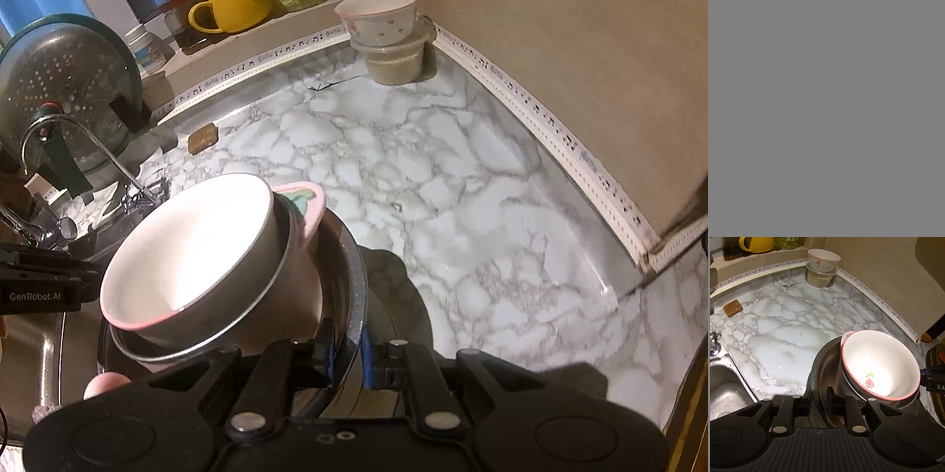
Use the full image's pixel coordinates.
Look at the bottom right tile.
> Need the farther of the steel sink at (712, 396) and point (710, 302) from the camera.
The steel sink at (712, 396)
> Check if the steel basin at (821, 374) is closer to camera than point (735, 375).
Yes
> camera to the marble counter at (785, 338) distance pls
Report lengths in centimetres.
Approximately 31cm
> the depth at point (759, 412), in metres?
Approximately 0.07m
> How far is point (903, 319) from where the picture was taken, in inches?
Approximately 16in
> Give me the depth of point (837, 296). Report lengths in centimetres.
Approximately 46cm
